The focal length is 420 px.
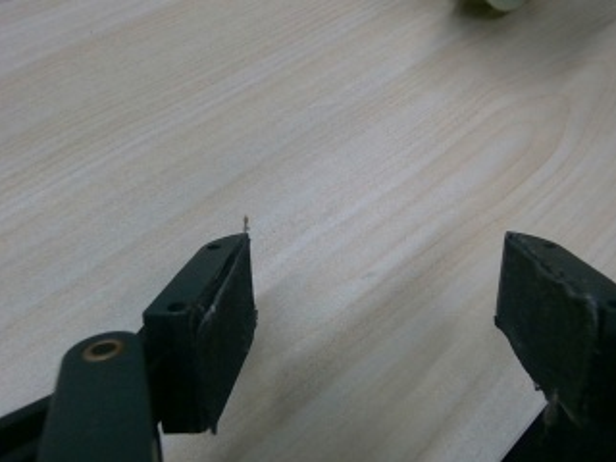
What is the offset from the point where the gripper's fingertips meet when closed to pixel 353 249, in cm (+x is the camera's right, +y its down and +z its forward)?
(-0.6, -0.2, 1.4)

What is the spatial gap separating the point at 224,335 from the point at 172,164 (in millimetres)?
78

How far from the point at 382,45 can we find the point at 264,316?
0.11 meters

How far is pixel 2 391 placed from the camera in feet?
0.36

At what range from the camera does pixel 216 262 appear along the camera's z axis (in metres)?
0.08

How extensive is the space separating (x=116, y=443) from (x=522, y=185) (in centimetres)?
13.6

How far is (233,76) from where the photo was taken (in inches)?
6.01

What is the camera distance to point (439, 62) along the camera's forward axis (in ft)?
0.52

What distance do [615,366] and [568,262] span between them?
0.071 ft

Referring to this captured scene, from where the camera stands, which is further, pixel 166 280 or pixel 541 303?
pixel 166 280

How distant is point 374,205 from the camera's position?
13.2cm

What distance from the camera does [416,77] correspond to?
15.5 cm

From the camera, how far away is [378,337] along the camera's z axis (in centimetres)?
11.5

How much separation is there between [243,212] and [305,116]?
0.138ft

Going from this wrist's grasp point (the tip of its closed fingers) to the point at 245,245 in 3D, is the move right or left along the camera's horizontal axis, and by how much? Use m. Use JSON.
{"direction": "left", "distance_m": 0.033}

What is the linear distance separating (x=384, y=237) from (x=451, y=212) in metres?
0.03

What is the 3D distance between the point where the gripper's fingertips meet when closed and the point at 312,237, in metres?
0.02

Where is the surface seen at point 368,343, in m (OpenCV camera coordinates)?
(0.017, 0.031, 0.115)

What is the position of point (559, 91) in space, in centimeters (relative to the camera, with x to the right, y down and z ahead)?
(9.8, -5.5, 15.5)

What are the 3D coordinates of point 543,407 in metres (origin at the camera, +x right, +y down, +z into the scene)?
(0.064, 0.048, 0.108)

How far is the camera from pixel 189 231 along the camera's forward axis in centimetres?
12.7

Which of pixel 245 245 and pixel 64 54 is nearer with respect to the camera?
pixel 245 245

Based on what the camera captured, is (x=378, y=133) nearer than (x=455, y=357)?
No

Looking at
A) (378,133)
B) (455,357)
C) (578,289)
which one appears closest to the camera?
(578,289)

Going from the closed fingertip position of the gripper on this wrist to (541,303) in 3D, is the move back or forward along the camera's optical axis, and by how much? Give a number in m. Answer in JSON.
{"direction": "back", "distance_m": 0.035}

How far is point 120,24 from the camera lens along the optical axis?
161 mm

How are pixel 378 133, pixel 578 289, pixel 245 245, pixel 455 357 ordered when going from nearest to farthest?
pixel 578 289
pixel 245 245
pixel 455 357
pixel 378 133
